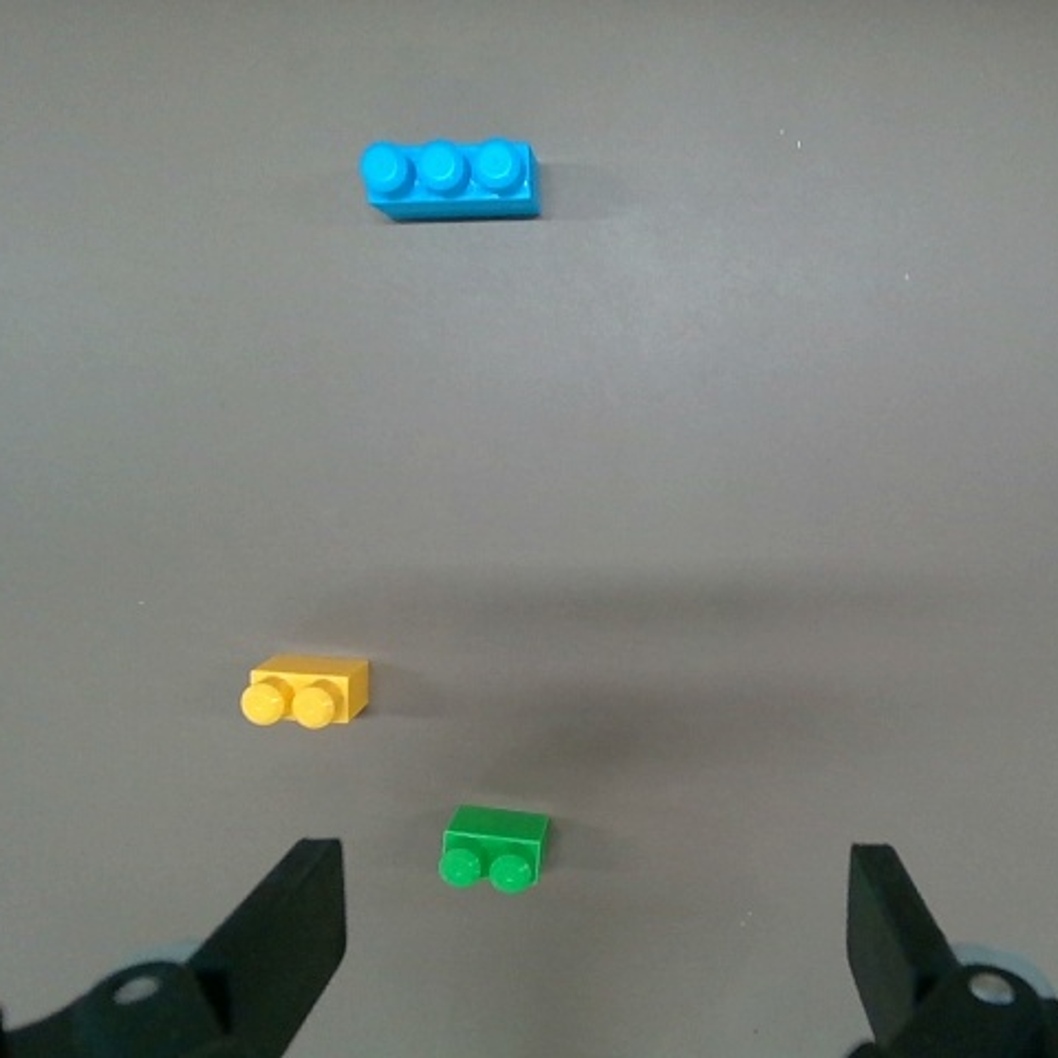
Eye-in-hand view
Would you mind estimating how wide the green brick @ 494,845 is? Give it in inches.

About 2.6 inches across.

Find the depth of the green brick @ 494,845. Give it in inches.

It's roughly 21.4 inches from the lens.

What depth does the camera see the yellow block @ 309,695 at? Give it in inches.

20.6 inches or so.

